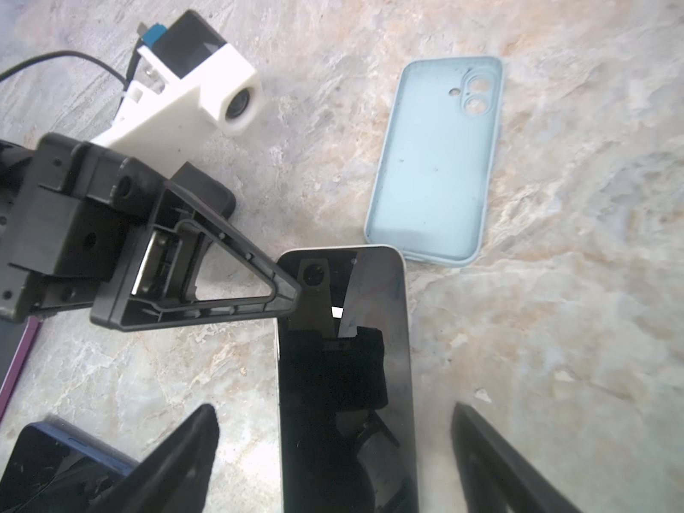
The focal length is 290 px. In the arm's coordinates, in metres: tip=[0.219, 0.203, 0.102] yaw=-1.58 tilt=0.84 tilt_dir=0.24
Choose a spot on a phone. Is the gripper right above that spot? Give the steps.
Phone: at (346, 355)
Spot straight below the gripper: (366, 398)
Offset right in the image: about -0.010 m
Offset up in the image: about 0.021 m
Image right, in the arm's axes = (cos(yaw), sin(yaw)) = (cos(-1.58), sin(-1.58)) = (-0.009, -1.000)
Image up, in the arm's axes = (-sin(yaw), cos(yaw)) = (1.000, -0.009)
Move = offset right * image right + offset up * image up = -0.010 * (-0.009, -1.000) + 0.021 * (1.000, -0.009) = (0.021, 0.010) m
Goal = tip + move = (0.219, 0.203) + (0.021, 0.010) = (0.240, 0.213) m
Distance to move = sqrt(0.021^2 + 0.010^2) = 0.023 m
Lined up (within 0.02 m)? 0.023 >= 0.02, so no
